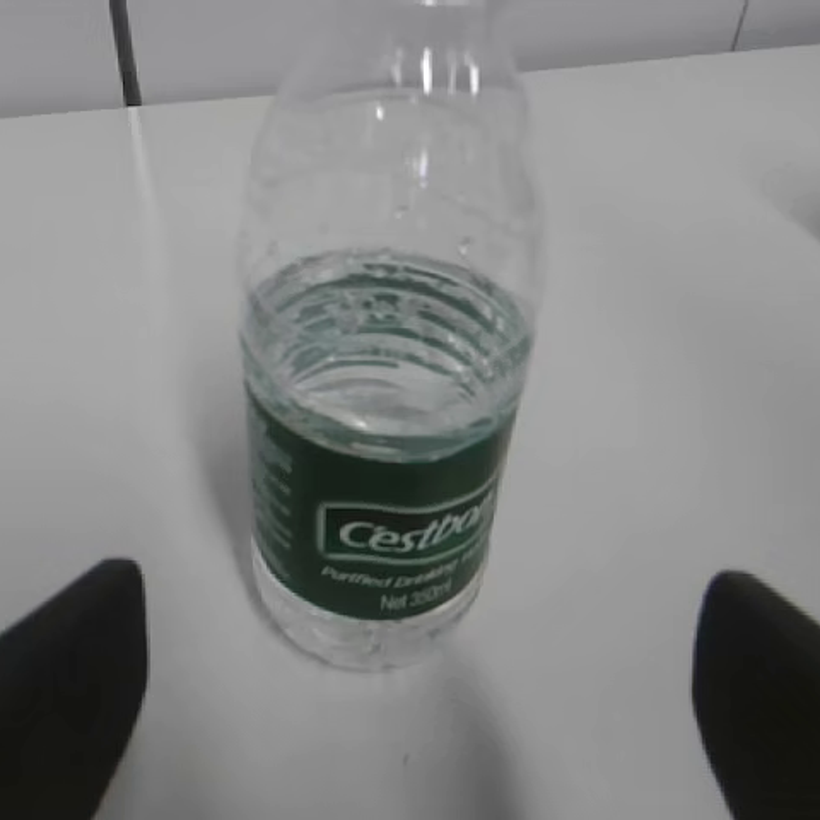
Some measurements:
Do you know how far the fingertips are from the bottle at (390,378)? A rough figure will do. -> around 2 inches
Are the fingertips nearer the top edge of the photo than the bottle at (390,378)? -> no
